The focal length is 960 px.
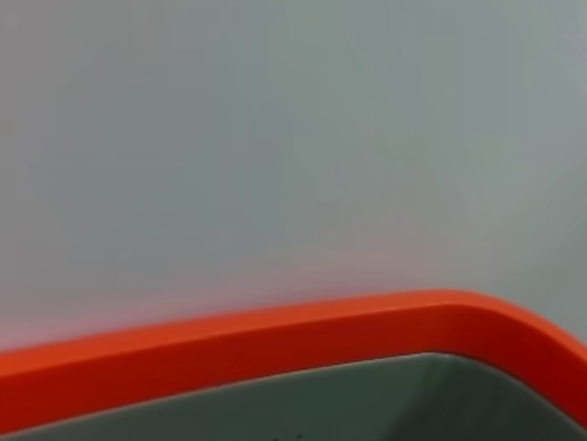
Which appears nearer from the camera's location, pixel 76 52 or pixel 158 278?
pixel 76 52

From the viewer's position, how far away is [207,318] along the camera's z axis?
30.0 centimetres

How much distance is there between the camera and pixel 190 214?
0.273m

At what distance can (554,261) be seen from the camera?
0.435 m

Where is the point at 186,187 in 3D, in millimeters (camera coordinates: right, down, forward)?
(-30, -9, 267)

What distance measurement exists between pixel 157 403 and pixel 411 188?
0.112m

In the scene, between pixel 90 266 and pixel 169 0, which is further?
pixel 90 266

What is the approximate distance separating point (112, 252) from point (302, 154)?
64 millimetres

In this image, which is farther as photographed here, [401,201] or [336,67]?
[401,201]

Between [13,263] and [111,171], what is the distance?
34mm

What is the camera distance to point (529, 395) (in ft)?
1.164

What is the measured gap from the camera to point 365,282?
0.347m

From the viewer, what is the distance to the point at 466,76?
12.36 inches

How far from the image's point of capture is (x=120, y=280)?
272 millimetres

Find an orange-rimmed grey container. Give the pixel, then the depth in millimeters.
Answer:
(289,340), 313 millimeters

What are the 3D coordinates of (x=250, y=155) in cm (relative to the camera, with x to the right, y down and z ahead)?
(-1.2, -1.9, 27.4)

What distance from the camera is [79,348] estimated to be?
0.893 feet

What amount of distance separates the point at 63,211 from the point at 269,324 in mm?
86
